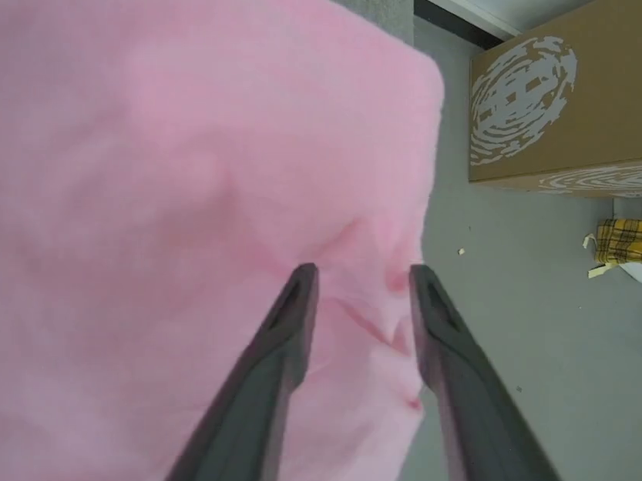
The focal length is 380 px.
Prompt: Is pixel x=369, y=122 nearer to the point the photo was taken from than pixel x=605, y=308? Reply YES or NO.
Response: YES

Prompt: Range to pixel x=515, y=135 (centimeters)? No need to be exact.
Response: 61 cm

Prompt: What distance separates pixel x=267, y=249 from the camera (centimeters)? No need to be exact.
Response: 15 cm

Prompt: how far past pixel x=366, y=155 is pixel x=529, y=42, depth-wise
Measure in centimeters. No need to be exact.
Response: 43 cm

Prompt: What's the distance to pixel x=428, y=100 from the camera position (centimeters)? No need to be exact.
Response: 16 cm

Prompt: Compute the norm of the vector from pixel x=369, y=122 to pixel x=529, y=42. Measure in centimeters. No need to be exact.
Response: 61 cm

